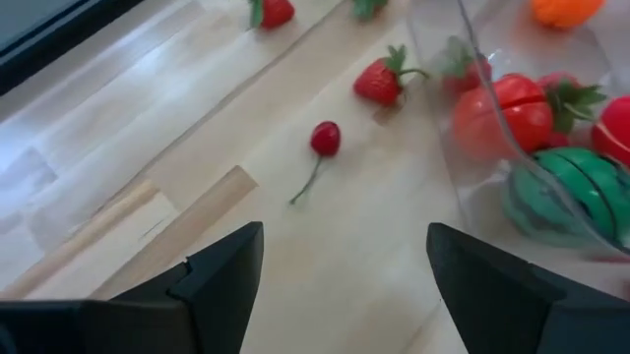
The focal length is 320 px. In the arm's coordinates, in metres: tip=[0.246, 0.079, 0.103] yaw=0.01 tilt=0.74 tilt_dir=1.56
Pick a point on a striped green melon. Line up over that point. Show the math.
Striped green melon: at (565, 192)
Going straight down, the gripper lands at: (330, 270)
Gap right in the image ≈ 0.117 m
Gap up in the image ≈ 0.031 m
Image right, in the arm's axes = (cos(yaw), sin(yaw)) = (cos(0.01), sin(0.01)) = (1.000, 0.010)
Image up, in the arm's axes = (-sin(yaw), cos(yaw)) = (-0.010, 1.000)
Move = gap right × image right + gap up × image up = 0.117 × (1.000, 0.010) + 0.031 × (-0.010, 1.000) = (0.117, 0.032) m
Goal = tip + move = (0.246, 0.079) + (0.117, 0.032) = (0.363, 0.111) m
Length of the move = √(0.117² + 0.032²) = 0.121 m
Lined up to begin with (within 0.02 m)? 0.121 ≥ 0.02, so no
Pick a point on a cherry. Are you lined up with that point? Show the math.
Cherry: at (325, 138)
Going straight down, the gripper lands at: (330, 270)
Gap right in the image ≈ -0.003 m
Gap up in the image ≈ 0.085 m
Image right, in the arm's axes = (cos(yaw), sin(yaw)) = (cos(0.01), sin(0.01)) = (1.000, 0.010)
Image up, in the arm's axes = (-sin(yaw), cos(yaw)) = (-0.010, 1.000)
Move = gap right × image right + gap up × image up = -0.003 × (1.000, 0.010) + 0.085 × (-0.010, 1.000) = (-0.004, 0.085) m
Goal = tip + move = (0.246, 0.079) + (-0.004, 0.085) = (0.242, 0.164) m
Length of the move = √((-0.004)² + 0.085²) = 0.085 m
Lined up (within 0.02 m)? 0.085 ≥ 0.02, so no
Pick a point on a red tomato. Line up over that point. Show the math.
Red tomato: at (497, 112)
Going straight down, the gripper lands at: (330, 270)
Gap right in the image ≈ 0.095 m
Gap up in the image ≈ 0.081 m
Image right, in the arm's axes = (cos(yaw), sin(yaw)) = (cos(0.01), sin(0.01)) = (1.000, 0.010)
Image up, in the arm's axes = (-sin(yaw), cos(yaw)) = (-0.010, 1.000)
Move = gap right × image right + gap up × image up = 0.095 × (1.000, 0.010) + 0.081 × (-0.010, 1.000) = (0.094, 0.082) m
Goal = tip + move = (0.246, 0.079) + (0.094, 0.082) = (0.340, 0.161) m
Length of the move = √(0.094² + 0.082²) = 0.125 m
Lined up to begin with (within 0.02 m)? 0.125 ≥ 0.02, so no
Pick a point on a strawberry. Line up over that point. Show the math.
Strawberry: at (379, 84)
Going straight down, the gripper lands at: (330, 270)
Gap right in the image ≈ 0.035 m
Gap up in the image ≈ 0.123 m
Image right, in the arm's axes = (cos(yaw), sin(yaw)) = (cos(0.01), sin(0.01)) = (1.000, 0.010)
Image up, in the arm's axes = (-sin(yaw), cos(yaw)) = (-0.010, 1.000)
Move = gap right × image right + gap up × image up = 0.035 × (1.000, 0.010) + 0.123 × (-0.010, 1.000) = (0.034, 0.123) m
Goal = tip + move = (0.246, 0.079) + (0.034, 0.123) = (0.280, 0.202) m
Length of the move = √(0.034² + 0.123²) = 0.128 m
Lined up to begin with (within 0.02 m)? 0.128 ≥ 0.02, so no
